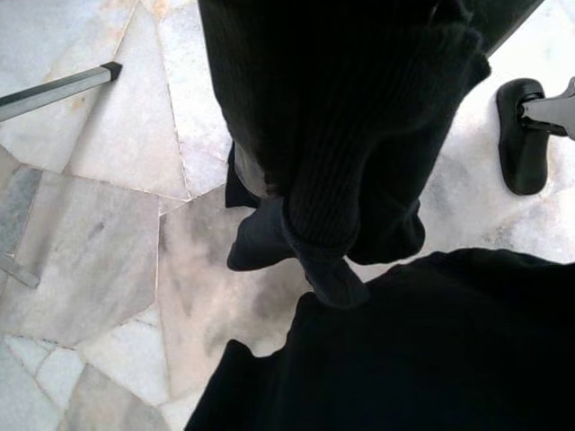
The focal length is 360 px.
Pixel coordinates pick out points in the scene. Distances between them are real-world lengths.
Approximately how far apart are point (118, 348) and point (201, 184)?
33.5cm

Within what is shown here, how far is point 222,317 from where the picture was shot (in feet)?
2.033

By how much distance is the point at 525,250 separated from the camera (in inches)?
22.76

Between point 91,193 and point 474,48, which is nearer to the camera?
point 474,48

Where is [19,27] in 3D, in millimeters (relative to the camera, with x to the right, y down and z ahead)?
(-474, -342, 623)

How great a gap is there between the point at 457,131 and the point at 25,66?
0.760 metres

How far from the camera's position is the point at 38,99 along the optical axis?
0.495 meters

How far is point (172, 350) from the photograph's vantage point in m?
0.630

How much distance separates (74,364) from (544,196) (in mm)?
871

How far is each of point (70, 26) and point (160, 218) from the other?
0.375 m

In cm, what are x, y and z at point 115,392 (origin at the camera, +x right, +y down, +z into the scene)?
(-31.4, 31.2, 64.2)

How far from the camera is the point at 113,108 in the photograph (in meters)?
0.626

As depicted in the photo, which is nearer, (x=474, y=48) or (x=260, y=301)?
(x=474, y=48)

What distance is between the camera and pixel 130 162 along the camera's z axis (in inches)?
24.69

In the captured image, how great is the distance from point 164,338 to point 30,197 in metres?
0.355

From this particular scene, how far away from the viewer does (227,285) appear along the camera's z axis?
0.618m

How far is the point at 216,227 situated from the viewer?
618mm

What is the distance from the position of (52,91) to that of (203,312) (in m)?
0.415

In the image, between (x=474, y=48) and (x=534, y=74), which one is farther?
(x=534, y=74)

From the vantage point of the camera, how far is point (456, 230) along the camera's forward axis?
58.4cm

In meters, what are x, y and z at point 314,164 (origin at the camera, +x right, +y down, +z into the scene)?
(0.005, -0.010, 0.065)
